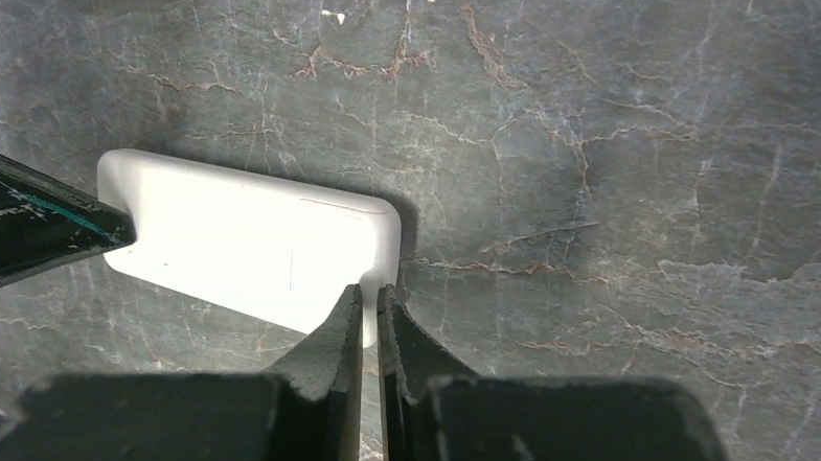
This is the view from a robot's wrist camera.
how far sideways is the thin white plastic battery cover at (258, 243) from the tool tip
Left by 4.0 centimetres
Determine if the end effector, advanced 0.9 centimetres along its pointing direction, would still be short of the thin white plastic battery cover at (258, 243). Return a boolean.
True
